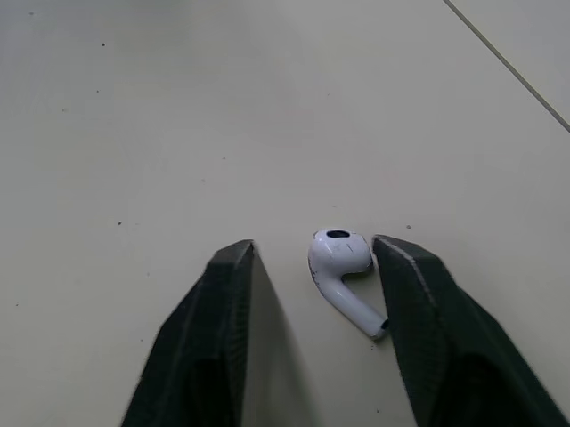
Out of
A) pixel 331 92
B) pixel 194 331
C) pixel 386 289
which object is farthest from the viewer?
pixel 331 92

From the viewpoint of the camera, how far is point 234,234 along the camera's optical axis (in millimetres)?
104

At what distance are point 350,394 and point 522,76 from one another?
151 millimetres

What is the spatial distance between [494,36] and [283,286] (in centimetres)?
15.9

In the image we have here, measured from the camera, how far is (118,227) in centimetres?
10.7

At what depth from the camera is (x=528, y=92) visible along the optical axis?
0.476ft

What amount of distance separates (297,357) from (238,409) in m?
0.024

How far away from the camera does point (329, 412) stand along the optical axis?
84 mm

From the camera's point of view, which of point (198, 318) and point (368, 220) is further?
point (368, 220)

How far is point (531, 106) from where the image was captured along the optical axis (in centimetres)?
14.1

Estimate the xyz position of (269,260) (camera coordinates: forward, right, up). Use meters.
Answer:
(0.101, -0.005, -0.013)

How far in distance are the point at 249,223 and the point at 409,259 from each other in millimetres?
49

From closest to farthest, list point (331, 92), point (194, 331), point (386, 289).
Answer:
point (194, 331), point (386, 289), point (331, 92)

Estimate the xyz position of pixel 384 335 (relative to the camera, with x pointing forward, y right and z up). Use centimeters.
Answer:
(9.1, 2.6, -3.2)

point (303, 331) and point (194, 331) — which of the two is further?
point (303, 331)

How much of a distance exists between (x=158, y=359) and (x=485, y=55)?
0.581 ft

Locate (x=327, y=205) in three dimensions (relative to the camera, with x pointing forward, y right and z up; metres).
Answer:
(0.109, 0.013, 0.003)

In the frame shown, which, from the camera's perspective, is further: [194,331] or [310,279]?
[310,279]

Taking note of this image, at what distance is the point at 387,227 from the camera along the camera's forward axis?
0.344ft

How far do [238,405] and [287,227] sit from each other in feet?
0.168

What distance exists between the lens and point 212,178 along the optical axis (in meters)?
0.115

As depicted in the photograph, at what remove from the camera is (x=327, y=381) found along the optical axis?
8.7 cm
